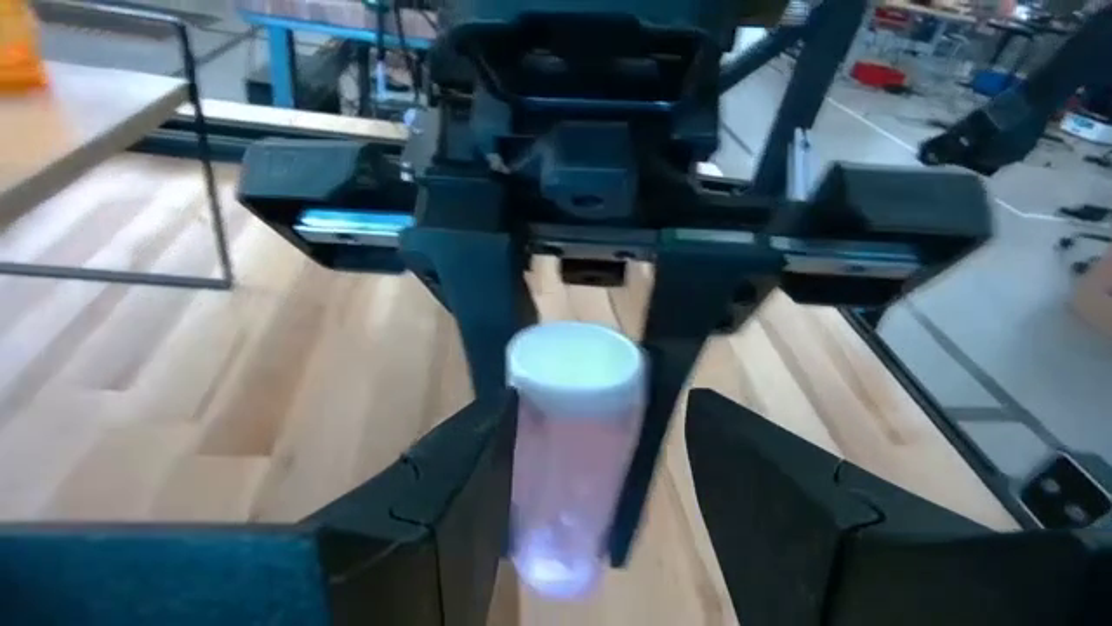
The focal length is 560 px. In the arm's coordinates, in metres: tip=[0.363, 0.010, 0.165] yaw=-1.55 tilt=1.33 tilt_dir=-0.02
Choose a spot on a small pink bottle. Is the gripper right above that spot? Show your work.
Small pink bottle: pixel (565, 470)
Spot straight below the gripper: (607, 429)
Offset right in the image ≈ -0.006 m
Offset up in the image ≈ 0.001 m
Image right, in the arm's axes = (cos(yaw), sin(yaw)) = (cos(-1.55), sin(-1.55)) = (0.021, -1.000)
Image up, in the arm's axes = (-sin(yaw), cos(yaw)) = (1.000, 0.021)
Move = offset right × image right + offset up × image up = -0.006 × (0.021, -1.000) + 0.001 × (1.000, 0.021) = (0.001, 0.006) m
Target = tip + move = (0.363, 0.010) + (0.001, 0.006) = (0.364, 0.016) m
Length of the move = √(0.001² + 0.006²) = 0.006 m
Lined up (within 0.02 m)? 0.006 < 0.02, so yes
